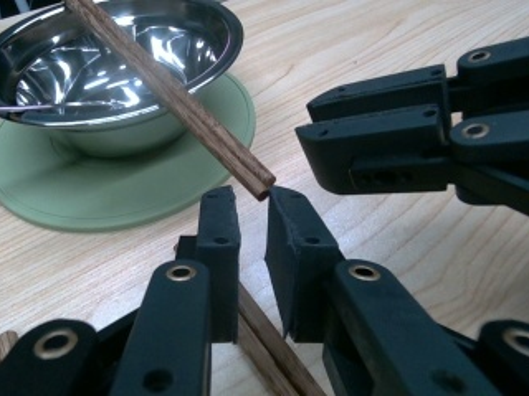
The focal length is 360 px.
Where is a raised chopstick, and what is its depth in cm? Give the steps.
Position in the image: (181, 92)
Opposite edges: (160, 102), (179, 84)
Apparent span = √((179 − 160)² + (102 − 84)²) = 26 px
Actual span ≈ 1.0 cm
Depth = focal length × actual span / apparent span = 360 × 1.0 / 26 = 13.8 cm
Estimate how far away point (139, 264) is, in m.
0.158
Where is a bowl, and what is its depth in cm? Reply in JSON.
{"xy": [114, 135], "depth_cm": 16.7}
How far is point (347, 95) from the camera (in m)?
0.114
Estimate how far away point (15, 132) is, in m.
0.217
